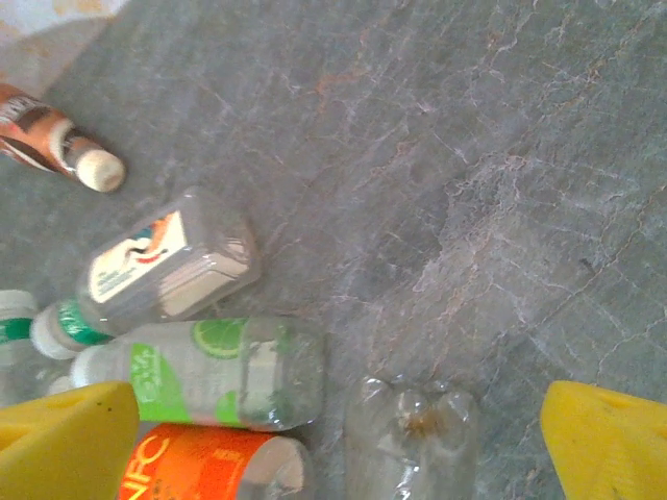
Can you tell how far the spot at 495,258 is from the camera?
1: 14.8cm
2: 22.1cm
2
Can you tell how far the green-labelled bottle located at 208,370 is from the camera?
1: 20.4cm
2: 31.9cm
1
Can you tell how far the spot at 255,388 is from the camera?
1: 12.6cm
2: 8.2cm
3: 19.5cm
3
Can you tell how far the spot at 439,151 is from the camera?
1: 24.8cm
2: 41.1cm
1
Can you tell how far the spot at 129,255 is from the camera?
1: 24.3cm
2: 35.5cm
1
